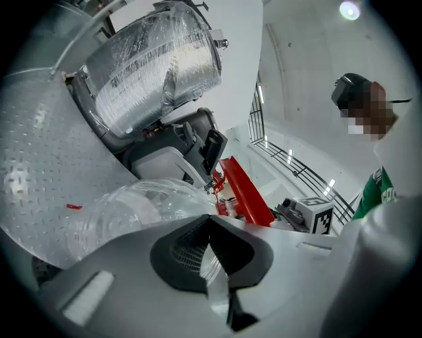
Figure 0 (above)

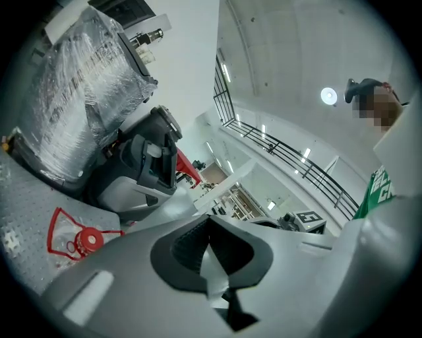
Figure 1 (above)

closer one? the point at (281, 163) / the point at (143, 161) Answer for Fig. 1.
point at (143, 161)
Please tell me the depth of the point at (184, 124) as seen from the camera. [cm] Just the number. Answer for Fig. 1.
210
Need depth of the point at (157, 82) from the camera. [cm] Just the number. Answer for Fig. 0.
40
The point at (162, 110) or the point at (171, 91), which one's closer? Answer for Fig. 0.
point at (171, 91)
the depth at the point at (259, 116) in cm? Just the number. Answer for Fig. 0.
403
